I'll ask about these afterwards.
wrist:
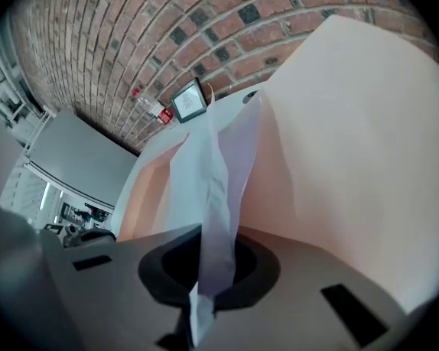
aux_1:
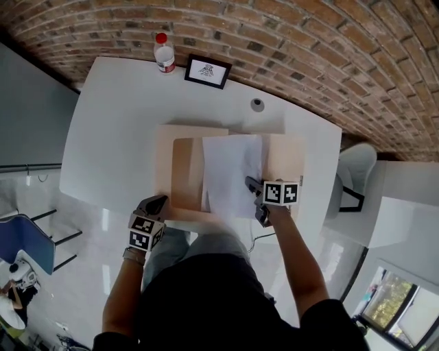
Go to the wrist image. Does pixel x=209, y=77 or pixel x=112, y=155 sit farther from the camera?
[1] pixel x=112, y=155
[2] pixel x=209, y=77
1
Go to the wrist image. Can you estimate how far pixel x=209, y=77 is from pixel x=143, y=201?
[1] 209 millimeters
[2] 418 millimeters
2
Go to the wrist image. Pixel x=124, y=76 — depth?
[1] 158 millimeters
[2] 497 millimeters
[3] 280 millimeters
3
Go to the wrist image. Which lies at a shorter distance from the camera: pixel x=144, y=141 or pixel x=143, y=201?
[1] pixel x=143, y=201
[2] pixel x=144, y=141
1
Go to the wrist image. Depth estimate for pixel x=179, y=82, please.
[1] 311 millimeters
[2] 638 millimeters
1
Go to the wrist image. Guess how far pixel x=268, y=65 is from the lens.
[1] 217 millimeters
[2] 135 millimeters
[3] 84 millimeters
1
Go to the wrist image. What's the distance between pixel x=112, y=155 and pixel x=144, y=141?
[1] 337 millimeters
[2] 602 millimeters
1
